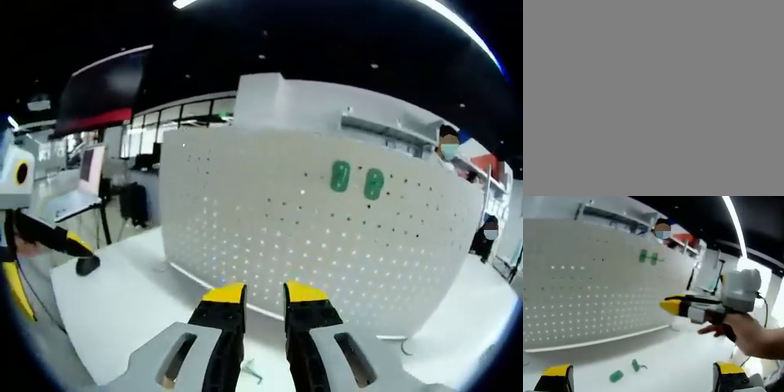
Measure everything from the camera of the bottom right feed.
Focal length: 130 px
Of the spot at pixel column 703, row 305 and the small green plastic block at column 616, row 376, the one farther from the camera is the small green plastic block at column 616, row 376.
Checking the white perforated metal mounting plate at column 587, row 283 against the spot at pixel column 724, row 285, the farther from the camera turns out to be the white perforated metal mounting plate at column 587, row 283.
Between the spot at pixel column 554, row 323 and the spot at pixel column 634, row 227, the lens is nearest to the spot at pixel column 554, row 323.
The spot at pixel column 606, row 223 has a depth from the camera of 2357 millimeters.
